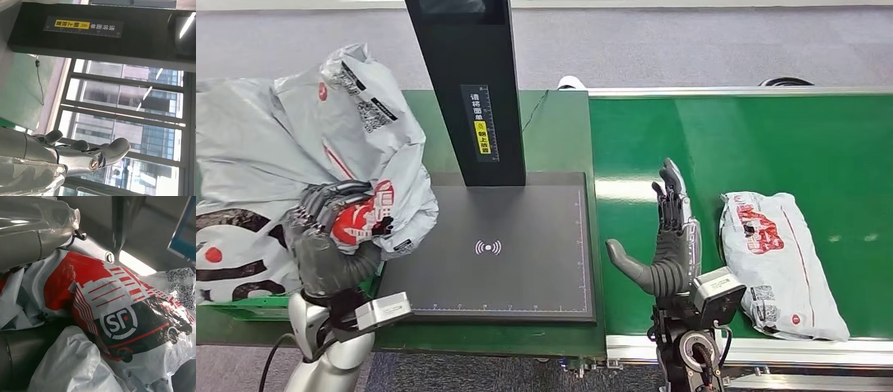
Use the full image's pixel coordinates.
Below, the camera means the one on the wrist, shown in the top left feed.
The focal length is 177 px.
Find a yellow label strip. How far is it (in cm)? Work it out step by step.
Pixel: (84, 26)
Edges: (55, 23), (90, 25)
Span in pixels = sqrt((90 - 55)^2 + (25 - 23)^2) = 35 px
Actual span ≈ 9.0 cm
Distance = focal length * actual span / span in pixels = 177 * 9.0 / 35 = 45.5 cm
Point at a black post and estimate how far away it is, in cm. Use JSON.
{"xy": [139, 34], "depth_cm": 40.7}
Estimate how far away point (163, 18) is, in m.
0.411
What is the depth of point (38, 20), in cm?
45.9
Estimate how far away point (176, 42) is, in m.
0.390
